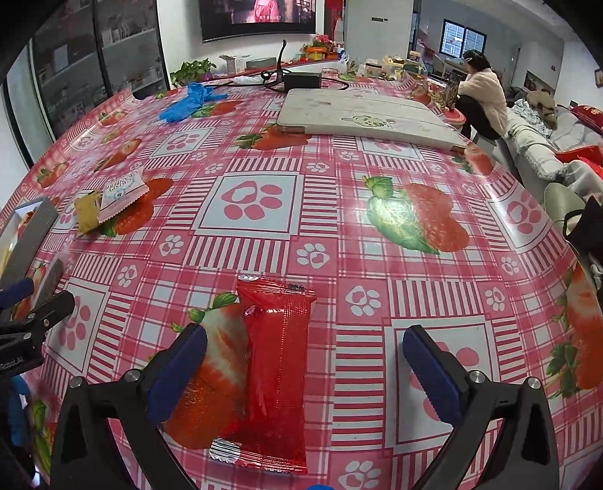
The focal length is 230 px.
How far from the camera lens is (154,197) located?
0.599ft

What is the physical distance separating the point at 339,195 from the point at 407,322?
0.104 meters

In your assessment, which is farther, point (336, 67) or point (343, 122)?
point (336, 67)

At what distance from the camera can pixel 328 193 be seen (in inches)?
6.95

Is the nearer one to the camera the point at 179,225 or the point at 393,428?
the point at 393,428

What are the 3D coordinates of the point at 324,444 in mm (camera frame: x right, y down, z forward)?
(10, 89, 76)

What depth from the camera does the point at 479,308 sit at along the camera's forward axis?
0.113 metres

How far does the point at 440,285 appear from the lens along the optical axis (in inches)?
4.94

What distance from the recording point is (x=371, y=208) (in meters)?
0.166

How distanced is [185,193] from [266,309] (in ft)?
0.453

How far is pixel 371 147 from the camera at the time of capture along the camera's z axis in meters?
0.229

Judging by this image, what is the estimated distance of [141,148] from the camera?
25.9 cm

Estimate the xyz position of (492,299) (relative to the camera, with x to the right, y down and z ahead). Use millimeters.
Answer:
(128, 34, 115)

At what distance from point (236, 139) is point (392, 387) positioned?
267 millimetres

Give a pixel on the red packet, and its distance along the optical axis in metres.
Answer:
(277,373), 0.084 metres

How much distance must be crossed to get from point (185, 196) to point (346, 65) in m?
3.745

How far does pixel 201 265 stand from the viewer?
137 millimetres

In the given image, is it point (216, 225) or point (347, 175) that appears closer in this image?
point (216, 225)
